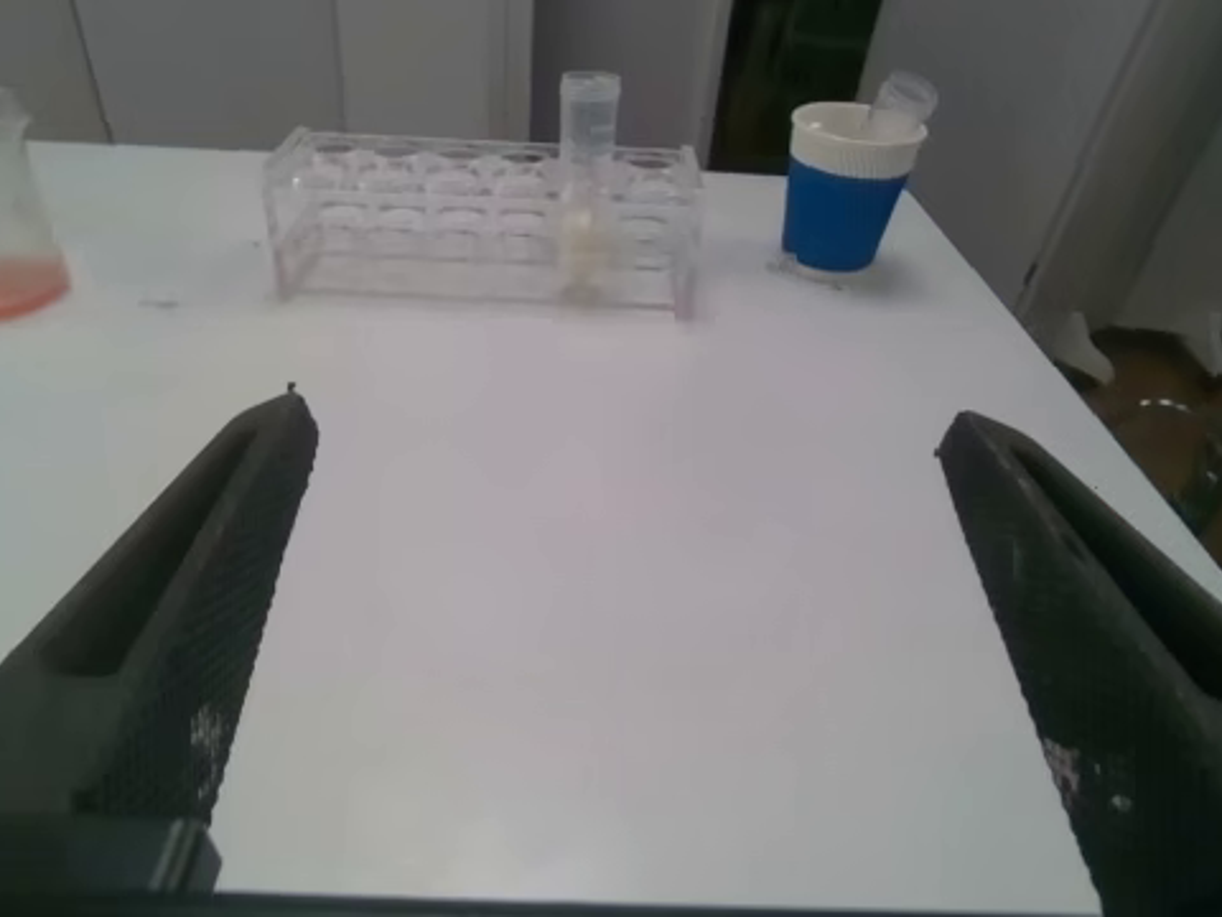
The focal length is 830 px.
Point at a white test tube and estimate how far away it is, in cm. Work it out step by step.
Position in the image: (586, 174)
Endpoints: (585, 302), (590, 72)
Size in the image = sqrt((590 - 585)^2 + (302 - 72)^2) = 230 px
Real size ≈ 12.1 cm
Distance = focal length * real size / size in the image = 830 * 12.1 / 230 = 43.7 cm
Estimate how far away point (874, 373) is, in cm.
43.3
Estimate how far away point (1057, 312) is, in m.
1.665
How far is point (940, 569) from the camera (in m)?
0.322
